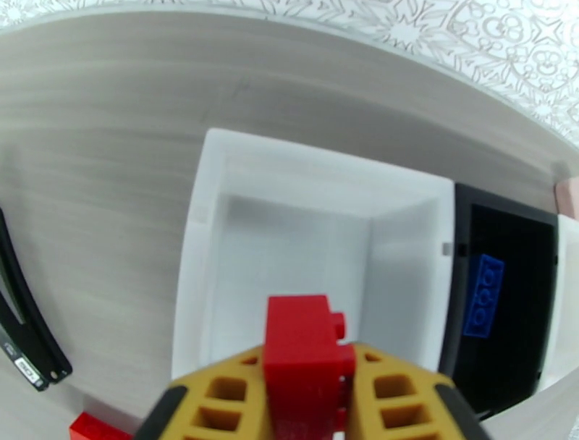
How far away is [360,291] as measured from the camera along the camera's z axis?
0.197 meters

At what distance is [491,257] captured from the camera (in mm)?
203

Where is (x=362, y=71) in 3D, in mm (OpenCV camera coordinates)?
(48, -116, 229)

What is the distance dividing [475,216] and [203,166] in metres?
0.148

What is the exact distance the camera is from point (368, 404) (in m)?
0.054

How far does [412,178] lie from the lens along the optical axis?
0.434 feet

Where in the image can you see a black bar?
(22, 319)

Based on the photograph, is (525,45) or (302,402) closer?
(302,402)

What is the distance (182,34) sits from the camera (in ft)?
0.650

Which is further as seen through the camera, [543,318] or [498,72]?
[498,72]

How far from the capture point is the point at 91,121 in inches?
6.76

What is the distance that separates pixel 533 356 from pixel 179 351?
232 mm

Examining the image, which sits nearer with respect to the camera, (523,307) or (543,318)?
(543,318)

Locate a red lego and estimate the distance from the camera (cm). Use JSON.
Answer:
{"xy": [302, 341], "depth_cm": 6.9}

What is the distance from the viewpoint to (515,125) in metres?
0.277

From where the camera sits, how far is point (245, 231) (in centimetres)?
18.6

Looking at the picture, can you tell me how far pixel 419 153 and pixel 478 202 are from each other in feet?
0.326

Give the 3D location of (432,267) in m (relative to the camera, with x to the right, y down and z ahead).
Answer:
(0.061, 0.027, 0.133)

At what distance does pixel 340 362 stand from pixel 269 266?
0.419 feet
